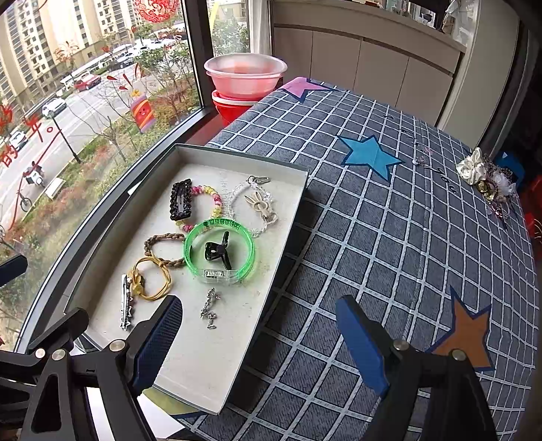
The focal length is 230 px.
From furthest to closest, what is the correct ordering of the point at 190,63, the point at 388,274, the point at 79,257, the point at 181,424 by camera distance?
the point at 190,63
the point at 79,257
the point at 388,274
the point at 181,424

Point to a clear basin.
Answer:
(246, 78)

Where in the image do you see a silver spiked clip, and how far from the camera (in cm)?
[126,306], 20.1 cm

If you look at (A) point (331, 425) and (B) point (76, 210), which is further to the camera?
(B) point (76, 210)

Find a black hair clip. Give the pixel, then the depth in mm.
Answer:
(181, 200), 275 mm

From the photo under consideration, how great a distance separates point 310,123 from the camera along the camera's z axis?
41.6 centimetres

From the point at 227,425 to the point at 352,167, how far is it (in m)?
0.38

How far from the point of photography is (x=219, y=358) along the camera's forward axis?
0.18 m

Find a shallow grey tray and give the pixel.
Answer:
(294, 193)

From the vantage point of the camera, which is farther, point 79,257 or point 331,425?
point 79,257

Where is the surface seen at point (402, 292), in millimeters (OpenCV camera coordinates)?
(155, 80, 225)

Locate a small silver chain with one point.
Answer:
(206,308)

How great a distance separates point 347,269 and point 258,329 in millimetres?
117

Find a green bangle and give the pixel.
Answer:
(219,250)

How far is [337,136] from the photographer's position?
15.47 inches

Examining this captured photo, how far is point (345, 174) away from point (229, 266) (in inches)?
8.55

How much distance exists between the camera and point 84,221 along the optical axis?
2.394 feet

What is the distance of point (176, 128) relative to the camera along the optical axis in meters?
1.07

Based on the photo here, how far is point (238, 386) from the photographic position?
0.560 ft

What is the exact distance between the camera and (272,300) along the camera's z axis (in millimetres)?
223

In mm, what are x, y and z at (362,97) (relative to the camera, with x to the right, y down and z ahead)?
(252, -336, 522)

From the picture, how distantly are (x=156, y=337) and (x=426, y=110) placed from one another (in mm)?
1573

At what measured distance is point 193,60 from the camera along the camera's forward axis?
0.94 m
